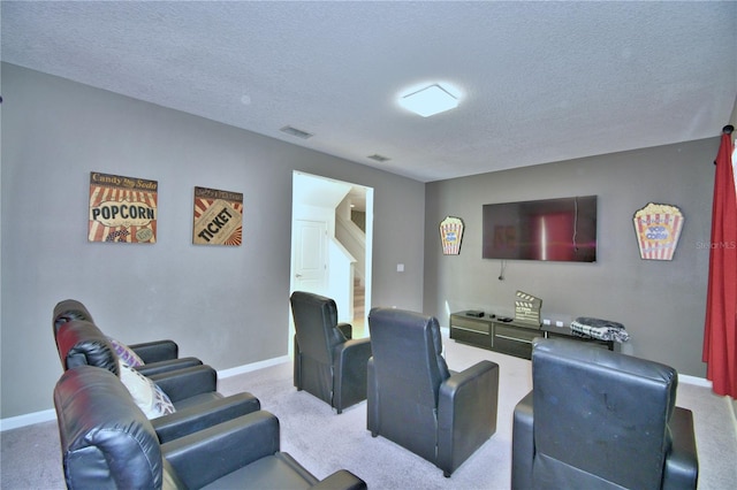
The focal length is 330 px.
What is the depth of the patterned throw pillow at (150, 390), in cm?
162.4
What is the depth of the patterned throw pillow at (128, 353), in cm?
203.7
